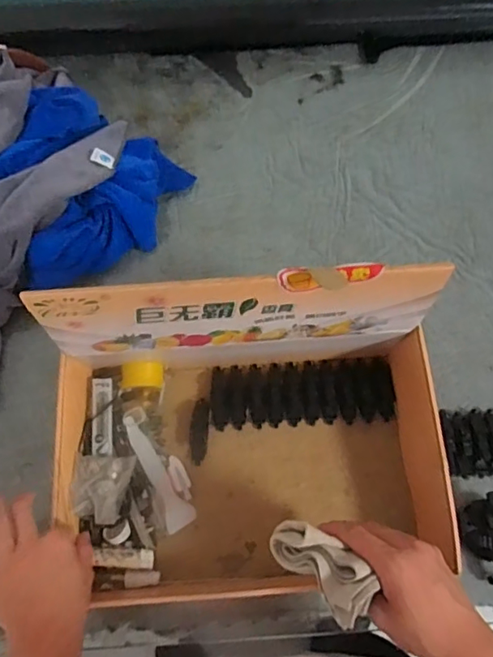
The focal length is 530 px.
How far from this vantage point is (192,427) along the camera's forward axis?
0.684 meters

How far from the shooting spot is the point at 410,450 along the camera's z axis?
63.9 centimetres

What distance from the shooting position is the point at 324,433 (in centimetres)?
68.2

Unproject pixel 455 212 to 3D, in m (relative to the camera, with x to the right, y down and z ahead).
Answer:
(0.332, -0.185, 0.838)

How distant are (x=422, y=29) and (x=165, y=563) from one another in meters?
1.037

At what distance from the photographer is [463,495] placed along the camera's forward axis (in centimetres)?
66.7

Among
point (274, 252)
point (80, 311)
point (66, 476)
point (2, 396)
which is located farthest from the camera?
point (274, 252)

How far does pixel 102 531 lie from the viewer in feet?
2.025

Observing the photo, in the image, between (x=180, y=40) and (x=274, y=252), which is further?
(x=180, y=40)

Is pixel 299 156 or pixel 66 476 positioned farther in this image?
pixel 299 156

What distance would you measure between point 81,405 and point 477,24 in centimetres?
101.1

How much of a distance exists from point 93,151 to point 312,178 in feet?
1.146

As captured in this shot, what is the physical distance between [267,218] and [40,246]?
344mm

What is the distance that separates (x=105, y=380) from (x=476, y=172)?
2.214 feet

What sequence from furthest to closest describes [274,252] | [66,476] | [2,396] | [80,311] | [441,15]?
1. [441,15]
2. [274,252]
3. [2,396]
4. [66,476]
5. [80,311]

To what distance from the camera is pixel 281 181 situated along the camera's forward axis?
2.861 feet

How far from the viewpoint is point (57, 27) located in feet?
3.355

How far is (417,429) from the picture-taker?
0.620 m

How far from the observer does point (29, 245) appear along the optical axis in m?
0.738

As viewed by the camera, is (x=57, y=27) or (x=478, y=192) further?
(x=57, y=27)

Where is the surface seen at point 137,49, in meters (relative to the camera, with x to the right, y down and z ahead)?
(-0.212, -0.543, 1.024)

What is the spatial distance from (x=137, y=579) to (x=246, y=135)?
0.706 meters

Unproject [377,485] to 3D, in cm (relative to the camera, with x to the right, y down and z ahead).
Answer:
(16.4, 19.6, 65.8)
